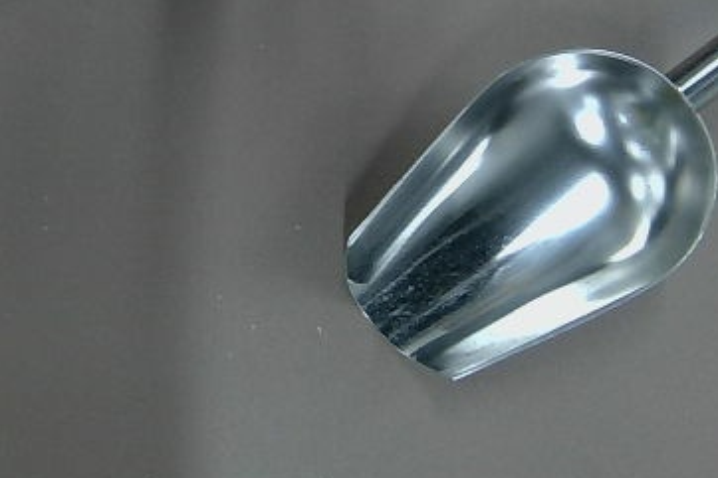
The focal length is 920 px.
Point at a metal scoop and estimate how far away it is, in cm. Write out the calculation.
Position in the image: (562, 193)
Edges: (590, 50), (691, 250)
Apparent span = √((691 - 590)² + (250 - 50)²) = 224 px
True span ≈ 8.4 cm
Distance = focal length · true span / apparent span = 920 · 8.4 / 224 = 34.5 cm
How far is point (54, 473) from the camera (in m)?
0.377
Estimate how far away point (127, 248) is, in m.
0.383
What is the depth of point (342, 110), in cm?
38.7
